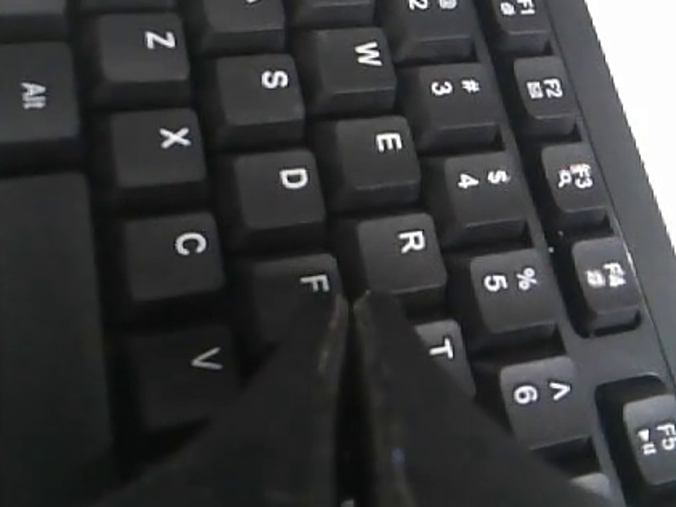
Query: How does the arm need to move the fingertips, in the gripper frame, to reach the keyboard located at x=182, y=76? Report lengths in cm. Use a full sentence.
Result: The move is 2.8 centimeters left, 4.1 centimeters up and 3.3 centimeters forward.
